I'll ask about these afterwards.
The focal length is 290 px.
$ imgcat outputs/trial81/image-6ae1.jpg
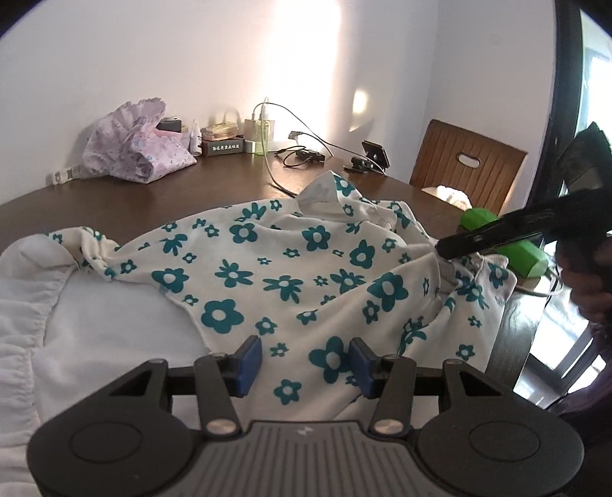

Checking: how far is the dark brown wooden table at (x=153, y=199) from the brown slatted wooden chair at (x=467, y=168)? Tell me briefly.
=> They're about 0.917 meters apart.
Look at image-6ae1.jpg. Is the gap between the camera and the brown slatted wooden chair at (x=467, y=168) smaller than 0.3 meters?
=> nope
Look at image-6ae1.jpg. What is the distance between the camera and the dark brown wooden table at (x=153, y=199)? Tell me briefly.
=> 0.368 meters or so.
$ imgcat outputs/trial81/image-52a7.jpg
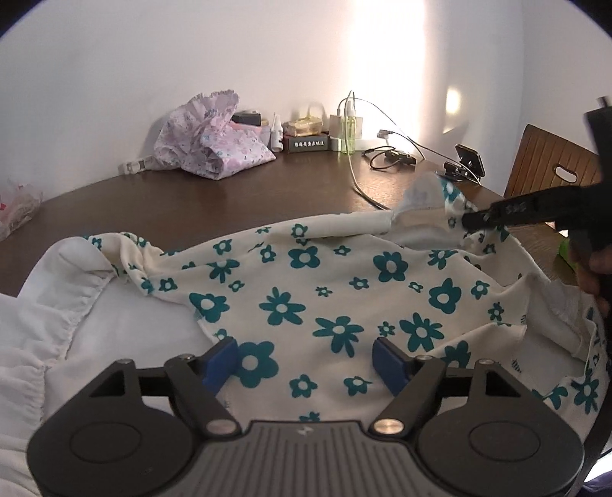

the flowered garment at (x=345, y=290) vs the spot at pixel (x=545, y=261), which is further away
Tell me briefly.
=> The spot at pixel (x=545, y=261) lies farther out.
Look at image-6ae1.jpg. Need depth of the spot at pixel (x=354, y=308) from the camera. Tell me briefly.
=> The depth is 0.181 meters.
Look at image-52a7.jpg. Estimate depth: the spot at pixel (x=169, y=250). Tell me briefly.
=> Its depth is about 0.262 meters.
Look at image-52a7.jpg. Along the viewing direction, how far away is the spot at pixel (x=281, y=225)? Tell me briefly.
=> The camera is 0.236 meters from the spot at pixel (x=281, y=225).
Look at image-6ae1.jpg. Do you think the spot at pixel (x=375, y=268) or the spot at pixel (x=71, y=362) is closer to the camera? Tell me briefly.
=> Looks like the spot at pixel (x=71, y=362).
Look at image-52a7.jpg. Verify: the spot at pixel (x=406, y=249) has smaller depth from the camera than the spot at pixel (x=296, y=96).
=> yep
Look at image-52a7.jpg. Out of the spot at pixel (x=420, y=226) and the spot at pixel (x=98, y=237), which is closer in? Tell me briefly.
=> That would be the spot at pixel (x=98, y=237).
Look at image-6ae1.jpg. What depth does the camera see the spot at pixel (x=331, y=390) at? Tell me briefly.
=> Roughly 0.146 meters from the viewpoint.
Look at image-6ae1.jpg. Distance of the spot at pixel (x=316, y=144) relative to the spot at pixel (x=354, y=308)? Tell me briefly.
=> Looks like 0.724 meters.
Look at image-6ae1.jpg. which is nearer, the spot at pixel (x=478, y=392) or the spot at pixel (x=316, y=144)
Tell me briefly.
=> The spot at pixel (x=478, y=392) sits closer.
